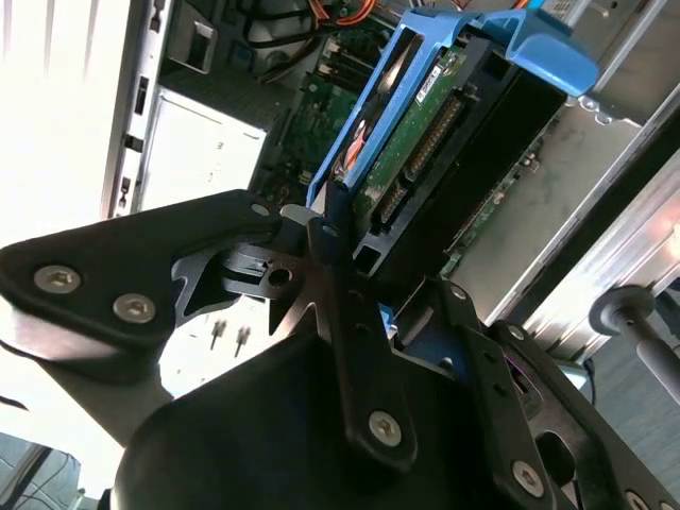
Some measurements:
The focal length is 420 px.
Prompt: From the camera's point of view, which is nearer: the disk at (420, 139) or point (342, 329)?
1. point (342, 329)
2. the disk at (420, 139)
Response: 1. point (342, 329)

